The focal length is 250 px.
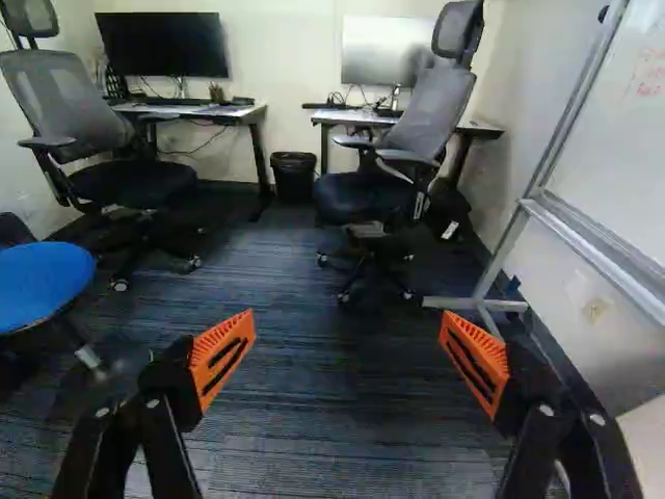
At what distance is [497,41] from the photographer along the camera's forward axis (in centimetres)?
168.6

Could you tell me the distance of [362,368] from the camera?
1058 mm

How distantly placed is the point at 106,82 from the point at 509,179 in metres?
2.981

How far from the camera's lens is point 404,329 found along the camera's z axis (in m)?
1.228

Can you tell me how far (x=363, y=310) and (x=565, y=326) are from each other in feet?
2.967

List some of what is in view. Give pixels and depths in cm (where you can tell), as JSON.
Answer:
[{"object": "round blue stool", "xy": [41, 282]}, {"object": "headrest", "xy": [453, 31], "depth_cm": 89.6}]

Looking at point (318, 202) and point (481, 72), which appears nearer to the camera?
point (318, 202)

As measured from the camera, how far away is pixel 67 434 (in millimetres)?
783

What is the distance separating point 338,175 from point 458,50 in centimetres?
71.3

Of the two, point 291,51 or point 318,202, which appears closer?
point 318,202

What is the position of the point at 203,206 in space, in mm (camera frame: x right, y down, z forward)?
(-1194, -459, 2122)

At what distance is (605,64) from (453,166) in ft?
4.936

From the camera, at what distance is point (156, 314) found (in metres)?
1.220

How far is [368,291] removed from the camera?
1417mm

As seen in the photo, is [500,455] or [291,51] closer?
[500,455]

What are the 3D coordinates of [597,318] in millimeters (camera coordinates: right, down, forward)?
(984, 227, 926)

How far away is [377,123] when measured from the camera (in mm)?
1598

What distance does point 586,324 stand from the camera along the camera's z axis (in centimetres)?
97.3
